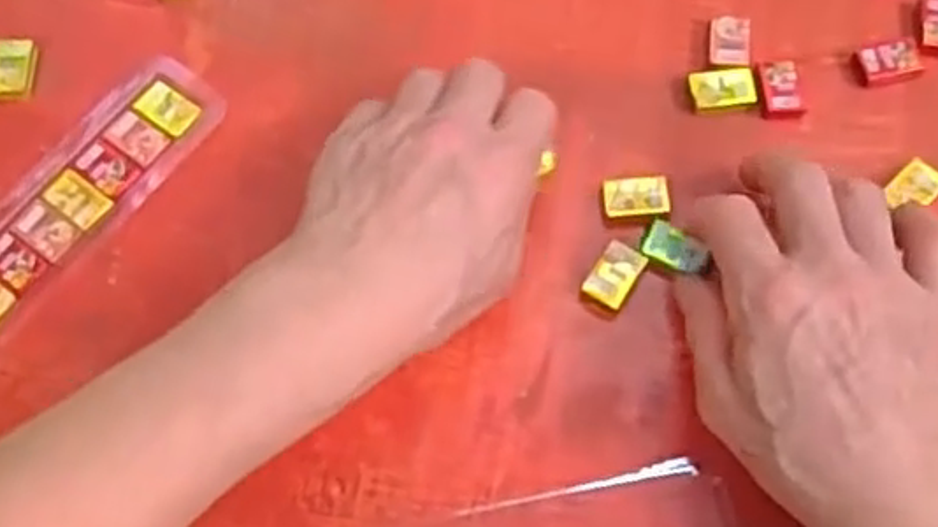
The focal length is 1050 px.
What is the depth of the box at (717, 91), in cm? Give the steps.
Opposite edges: (688, 92), (756, 84)
Physical size ≈ 2.9 cm
Size in pixels = √((756 − 688)² + (92 − 84)²) = 68 px
Depth = focal length × physical size ÷ size in pixels = 1050 × 2.9 ÷ 68 = 44.8 cm
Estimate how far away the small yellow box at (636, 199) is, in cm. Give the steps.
Opposite edges: (601, 200), (670, 194)
Physical size ≈ 2.7 cm
Size in pixels = √((670 − 601)² + (200 − 194)²) = 69 px
Depth = focal length × physical size ÷ size in pixels = 1050 × 2.7 ÷ 69 = 41.1 cm
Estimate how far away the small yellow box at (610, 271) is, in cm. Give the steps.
Opposite edges: (631, 247), (596, 303)
Physical size ≈ 2.6 cm
Size in pixels = √((631 − 596)² + (303 − 247)²) = 66 px
Depth = focal length × physical size ÷ size in pixels = 1050 × 2.6 ÷ 66 = 41.4 cm
